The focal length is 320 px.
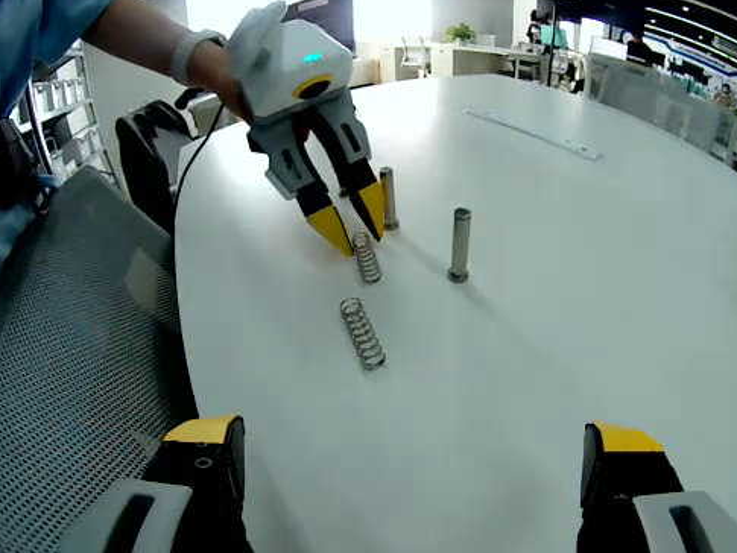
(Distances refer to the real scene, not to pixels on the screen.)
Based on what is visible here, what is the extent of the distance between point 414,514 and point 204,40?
1.240 feet

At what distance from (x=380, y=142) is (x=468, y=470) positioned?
0.460 m

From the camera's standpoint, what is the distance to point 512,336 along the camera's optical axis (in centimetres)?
19.5

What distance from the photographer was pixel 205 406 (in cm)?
18.2

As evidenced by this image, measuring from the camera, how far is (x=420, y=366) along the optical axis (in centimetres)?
19.0

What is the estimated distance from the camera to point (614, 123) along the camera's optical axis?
1.812 ft

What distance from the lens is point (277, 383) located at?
19.2cm

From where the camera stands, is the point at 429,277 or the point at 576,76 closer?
the point at 429,277

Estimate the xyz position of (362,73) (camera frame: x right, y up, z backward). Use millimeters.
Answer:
(-146, 2681, -3670)

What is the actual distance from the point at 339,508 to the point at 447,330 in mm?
130

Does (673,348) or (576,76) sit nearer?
(673,348)

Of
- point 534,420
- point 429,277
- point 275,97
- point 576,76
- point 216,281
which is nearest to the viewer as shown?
point 534,420

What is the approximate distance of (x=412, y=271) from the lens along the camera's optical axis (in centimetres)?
25.2

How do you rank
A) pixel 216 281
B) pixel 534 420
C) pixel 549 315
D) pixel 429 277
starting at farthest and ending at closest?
pixel 216 281 → pixel 429 277 → pixel 549 315 → pixel 534 420

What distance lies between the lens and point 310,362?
0.202 meters

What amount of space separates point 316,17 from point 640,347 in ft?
3.816

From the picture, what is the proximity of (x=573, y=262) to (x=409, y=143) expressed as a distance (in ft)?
1.040

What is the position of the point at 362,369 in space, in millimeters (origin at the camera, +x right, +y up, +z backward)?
(-4, -58, -193)

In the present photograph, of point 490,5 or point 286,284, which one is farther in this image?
point 490,5

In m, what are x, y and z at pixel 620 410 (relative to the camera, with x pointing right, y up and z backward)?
(0.150, -0.084, -0.139)

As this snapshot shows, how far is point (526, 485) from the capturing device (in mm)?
125

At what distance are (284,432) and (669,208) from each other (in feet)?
1.621

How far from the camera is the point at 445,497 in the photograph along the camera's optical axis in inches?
5.12
